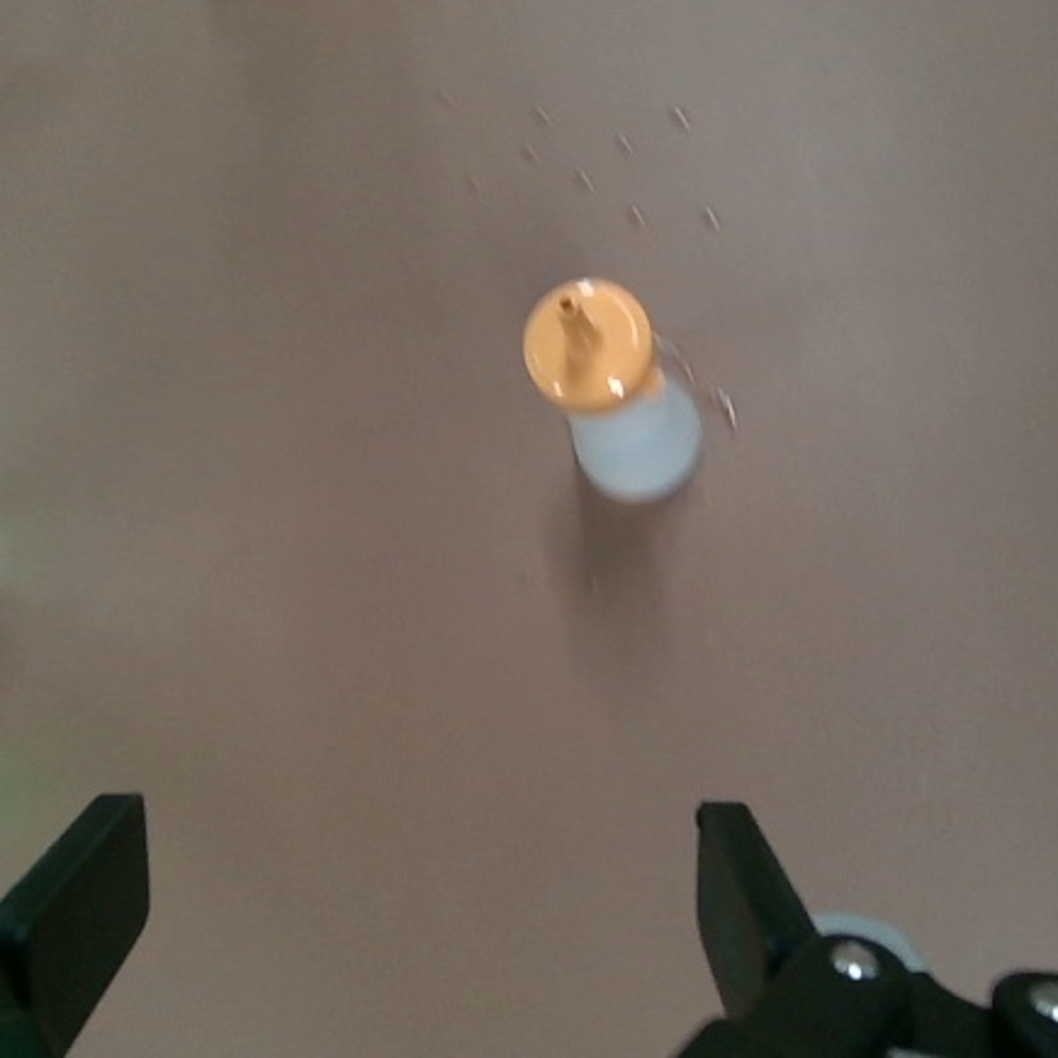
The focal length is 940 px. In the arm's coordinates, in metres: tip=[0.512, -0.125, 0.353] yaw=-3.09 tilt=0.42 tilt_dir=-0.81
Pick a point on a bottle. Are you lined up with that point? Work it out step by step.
Bottle: at (592, 351)
Spot straight below the gripper: (657, 718)
Error right in the picture: about 0.000 m
Error up in the picture: about 0.149 m
Picture right, in the arm's axes = (cos(yaw), sin(yaw)) = (cos(-3.09), sin(-3.09)) = (-0.999, -0.052)
Picture up, in the arm's axes = (-sin(yaw), cos(yaw)) = (0.052, -0.999)
Move = error right * picture right + error up * picture up = 0.000 * (-0.999, -0.052) + 0.149 * (0.052, -0.999) = (0.008, -0.149) m
Goal = tip + move = (0.512, -0.125) + (0.008, -0.149) = (0.520, -0.274) m
Distance to move = sqrt(0.008^2 + (-0.149)^2) = 0.149 m
Lined up (within 0.02 m)? 0.149 >= 0.02, so no
